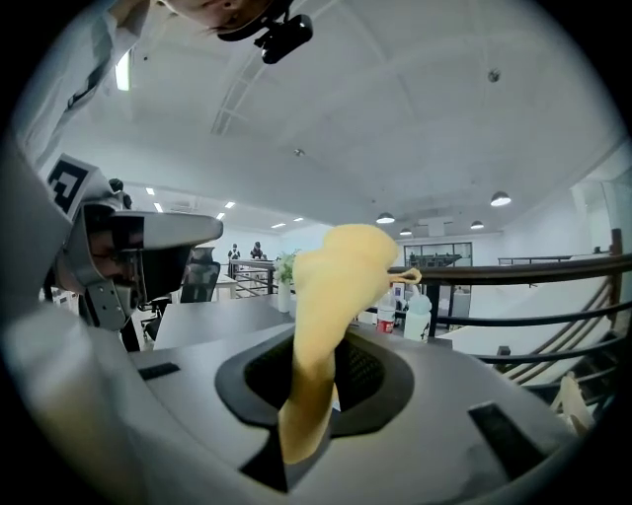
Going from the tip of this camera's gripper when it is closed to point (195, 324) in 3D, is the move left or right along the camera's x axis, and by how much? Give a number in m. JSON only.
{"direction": "left", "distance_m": 0.541}

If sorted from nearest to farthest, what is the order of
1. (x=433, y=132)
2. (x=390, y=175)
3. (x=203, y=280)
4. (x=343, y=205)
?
1. (x=203, y=280)
2. (x=433, y=132)
3. (x=390, y=175)
4. (x=343, y=205)

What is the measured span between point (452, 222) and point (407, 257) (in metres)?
2.414

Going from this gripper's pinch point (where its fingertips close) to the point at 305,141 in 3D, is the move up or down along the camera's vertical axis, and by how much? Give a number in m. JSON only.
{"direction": "up", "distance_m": 2.215}

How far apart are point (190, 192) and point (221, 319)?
2.693 metres

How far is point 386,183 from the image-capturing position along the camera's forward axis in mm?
3768

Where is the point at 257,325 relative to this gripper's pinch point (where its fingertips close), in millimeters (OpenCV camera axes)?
(-265, 281, 490)

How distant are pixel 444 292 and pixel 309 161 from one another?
731.6cm

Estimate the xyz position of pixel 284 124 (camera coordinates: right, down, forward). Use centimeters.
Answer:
(-59.3, -220.5, 213.4)

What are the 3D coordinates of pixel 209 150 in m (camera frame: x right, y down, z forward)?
(-1.970, -1.817, 2.054)

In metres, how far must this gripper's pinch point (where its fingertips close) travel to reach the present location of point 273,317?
0.695

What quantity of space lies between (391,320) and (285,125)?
10.133ft

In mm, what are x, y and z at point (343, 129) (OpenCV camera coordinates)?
(440, -2192, 2263)

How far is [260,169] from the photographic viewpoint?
2.731 m

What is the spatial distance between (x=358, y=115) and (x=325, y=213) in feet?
7.934

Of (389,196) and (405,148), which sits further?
(389,196)

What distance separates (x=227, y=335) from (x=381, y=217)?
3826 millimetres

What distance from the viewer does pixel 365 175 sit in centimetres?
354.1

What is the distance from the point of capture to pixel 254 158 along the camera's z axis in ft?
8.491

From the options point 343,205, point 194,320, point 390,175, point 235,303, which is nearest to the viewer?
point 194,320

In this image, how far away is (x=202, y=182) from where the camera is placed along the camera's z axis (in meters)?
2.171

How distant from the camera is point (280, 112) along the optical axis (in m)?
1.875

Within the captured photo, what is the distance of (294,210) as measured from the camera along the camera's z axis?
3.416 metres

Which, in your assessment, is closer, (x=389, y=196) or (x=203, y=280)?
(x=203, y=280)

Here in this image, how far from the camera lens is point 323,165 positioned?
3.314m

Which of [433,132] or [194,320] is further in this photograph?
[433,132]

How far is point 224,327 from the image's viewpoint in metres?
0.541
